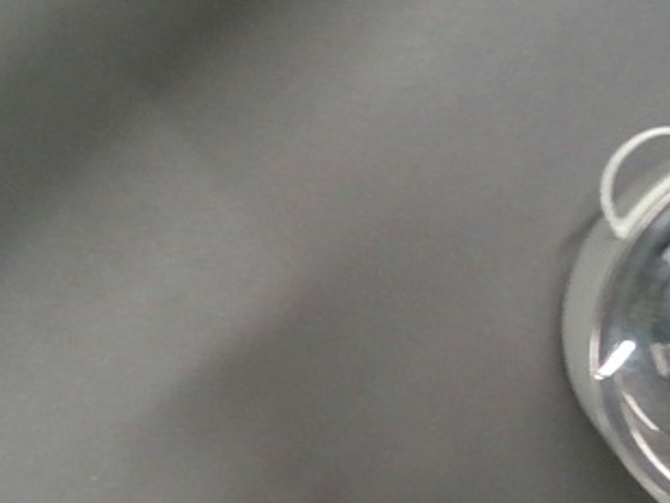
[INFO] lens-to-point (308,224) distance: 624 millimetres.
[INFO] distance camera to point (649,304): 557 millimetres.
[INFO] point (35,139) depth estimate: 647 millimetres.
